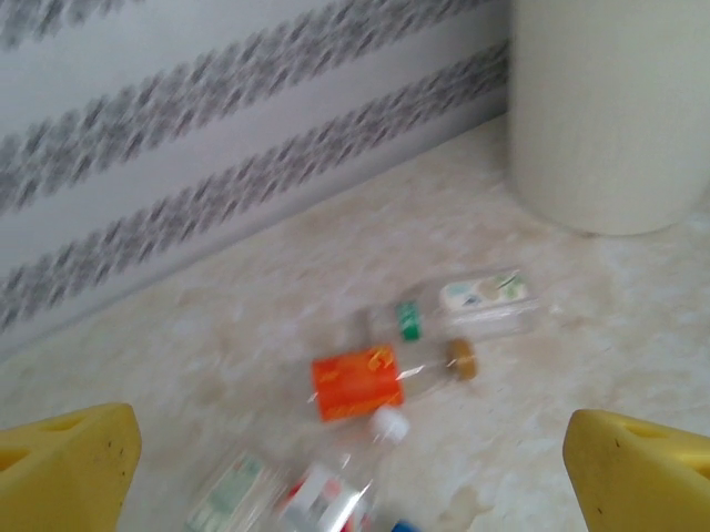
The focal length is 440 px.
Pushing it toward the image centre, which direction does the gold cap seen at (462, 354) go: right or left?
left
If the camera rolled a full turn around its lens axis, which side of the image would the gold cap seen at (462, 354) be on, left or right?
right
